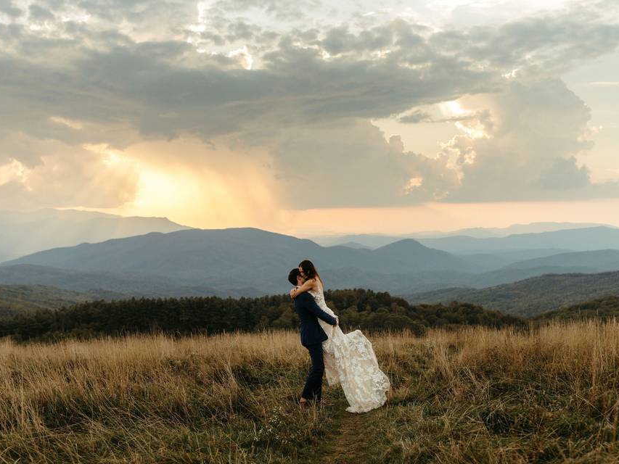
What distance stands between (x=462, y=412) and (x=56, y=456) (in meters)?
5.34

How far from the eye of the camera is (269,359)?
12.3 m

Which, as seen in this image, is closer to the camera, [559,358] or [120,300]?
[559,358]

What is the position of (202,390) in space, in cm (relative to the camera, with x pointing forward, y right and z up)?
(897, -200, -298)

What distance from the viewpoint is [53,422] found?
25.1 feet

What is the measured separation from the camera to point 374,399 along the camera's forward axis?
28.6 feet

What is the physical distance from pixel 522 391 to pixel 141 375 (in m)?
7.38

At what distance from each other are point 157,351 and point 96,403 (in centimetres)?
458

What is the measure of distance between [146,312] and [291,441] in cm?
5074

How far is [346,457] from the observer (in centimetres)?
647

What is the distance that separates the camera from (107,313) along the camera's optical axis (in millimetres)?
53541

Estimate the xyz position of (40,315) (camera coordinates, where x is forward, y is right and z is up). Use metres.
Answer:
(52.32, -29.19, -9.14)

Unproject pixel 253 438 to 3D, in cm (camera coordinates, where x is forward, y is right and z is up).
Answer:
(652, -76, -283)

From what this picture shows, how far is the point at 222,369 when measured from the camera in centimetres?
1086

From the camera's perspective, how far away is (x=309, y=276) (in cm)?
889

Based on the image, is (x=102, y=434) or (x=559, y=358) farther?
(x=559, y=358)

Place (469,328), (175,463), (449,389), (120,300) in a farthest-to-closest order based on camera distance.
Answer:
(120,300) → (469,328) → (449,389) → (175,463)

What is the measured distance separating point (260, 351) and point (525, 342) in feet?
21.9

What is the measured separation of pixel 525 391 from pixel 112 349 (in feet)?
37.7

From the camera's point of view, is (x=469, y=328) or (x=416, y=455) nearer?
(x=416, y=455)

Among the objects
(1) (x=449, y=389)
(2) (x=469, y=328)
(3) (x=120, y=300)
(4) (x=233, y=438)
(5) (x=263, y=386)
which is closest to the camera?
(4) (x=233, y=438)

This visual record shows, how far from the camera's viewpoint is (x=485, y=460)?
4841 millimetres

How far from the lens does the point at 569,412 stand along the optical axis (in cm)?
594
